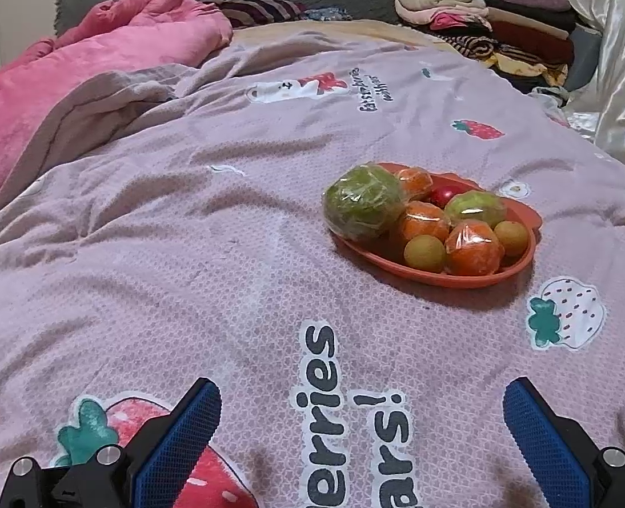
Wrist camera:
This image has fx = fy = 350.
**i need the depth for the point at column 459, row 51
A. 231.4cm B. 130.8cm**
B

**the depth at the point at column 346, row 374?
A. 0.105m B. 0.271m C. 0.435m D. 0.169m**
D

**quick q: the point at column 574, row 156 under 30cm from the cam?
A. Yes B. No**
B

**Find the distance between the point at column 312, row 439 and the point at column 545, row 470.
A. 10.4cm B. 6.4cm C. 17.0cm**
A

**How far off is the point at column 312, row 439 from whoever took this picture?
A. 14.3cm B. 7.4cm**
A

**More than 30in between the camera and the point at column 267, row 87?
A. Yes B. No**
B

